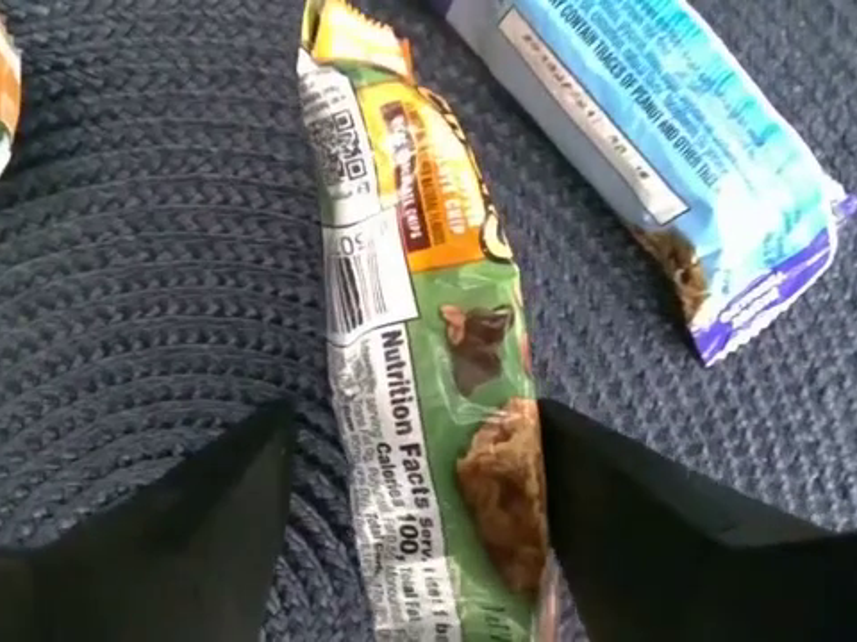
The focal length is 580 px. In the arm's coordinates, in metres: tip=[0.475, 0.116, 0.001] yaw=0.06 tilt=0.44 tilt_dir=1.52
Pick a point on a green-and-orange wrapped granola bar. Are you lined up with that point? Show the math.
Green-and-orange wrapped granola bar: pixel (427, 339)
Going straight down, the gripper lands at: (409, 421)
Error right in the image: about -0.002 m
Error up in the image: about 0.013 m
Image right, in the arm's axes = (cos(yaw), sin(yaw)) = (cos(0.06), sin(0.06)) = (0.998, 0.060)
Image up, in the arm's axes = (-sin(yaw), cos(yaw)) = (-0.060, 0.998)
Move = error right * image right + error up * image up = -0.002 * (0.998, 0.060) + 0.013 * (-0.060, 0.998) = (-0.003, 0.013) m
Target = tip + move = (0.475, 0.116) + (-0.003, 0.013) = (0.472, 0.129) m
Distance to move = sqrt((-0.003)^2 + 0.013^2) = 0.013 m
Lined up (within 0.02 m)? 0.013 < 0.02, so yes
